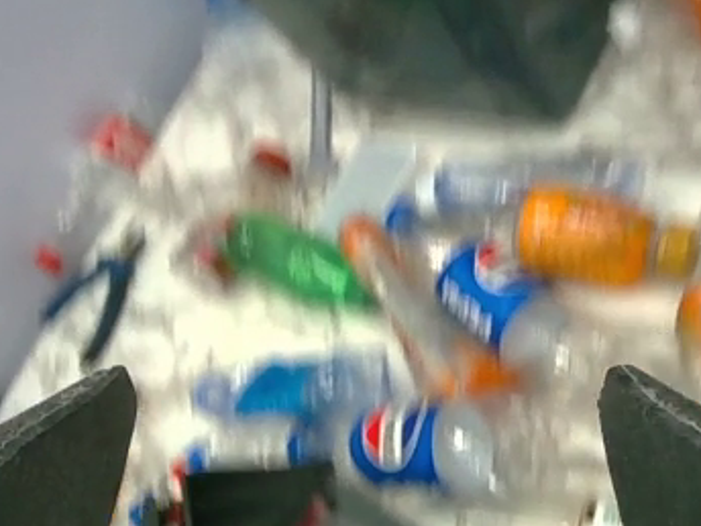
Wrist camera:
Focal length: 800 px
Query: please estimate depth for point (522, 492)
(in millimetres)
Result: Around 472 millimetres.
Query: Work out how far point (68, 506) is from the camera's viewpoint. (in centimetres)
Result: 12 centimetres from the camera.
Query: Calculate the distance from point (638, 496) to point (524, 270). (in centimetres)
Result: Approximately 44 centimetres.
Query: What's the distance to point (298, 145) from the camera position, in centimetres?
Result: It's 80 centimetres away.
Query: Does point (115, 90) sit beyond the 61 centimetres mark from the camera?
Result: Yes.
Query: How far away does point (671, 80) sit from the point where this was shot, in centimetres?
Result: The camera is 60 centimetres from point (671, 80).
